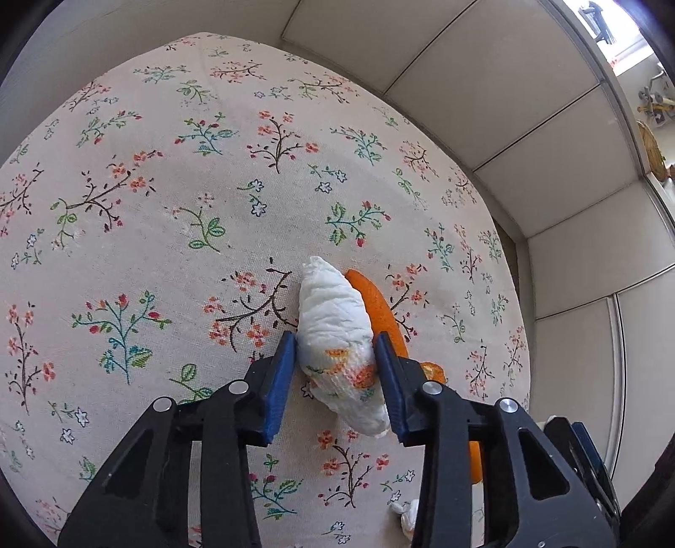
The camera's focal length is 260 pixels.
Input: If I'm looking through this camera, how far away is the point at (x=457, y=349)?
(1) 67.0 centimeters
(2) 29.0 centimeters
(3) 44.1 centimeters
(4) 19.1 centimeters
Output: 4
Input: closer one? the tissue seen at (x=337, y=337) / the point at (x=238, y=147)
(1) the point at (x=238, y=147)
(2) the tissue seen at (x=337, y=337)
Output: 2
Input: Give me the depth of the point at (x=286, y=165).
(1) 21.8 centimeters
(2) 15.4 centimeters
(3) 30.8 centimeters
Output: 2
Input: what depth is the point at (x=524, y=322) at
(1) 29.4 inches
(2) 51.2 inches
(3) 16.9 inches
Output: 1
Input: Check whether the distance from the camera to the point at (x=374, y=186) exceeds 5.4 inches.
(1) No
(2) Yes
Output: 2
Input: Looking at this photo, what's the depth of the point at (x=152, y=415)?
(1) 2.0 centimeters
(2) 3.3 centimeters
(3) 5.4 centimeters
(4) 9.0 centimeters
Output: 3
